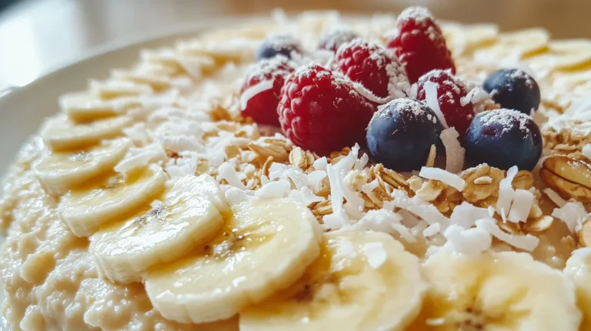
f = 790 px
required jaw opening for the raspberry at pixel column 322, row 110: 0.020m
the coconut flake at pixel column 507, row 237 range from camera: 0.149m
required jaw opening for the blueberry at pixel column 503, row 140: 0.015m
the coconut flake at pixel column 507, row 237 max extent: 0.012m
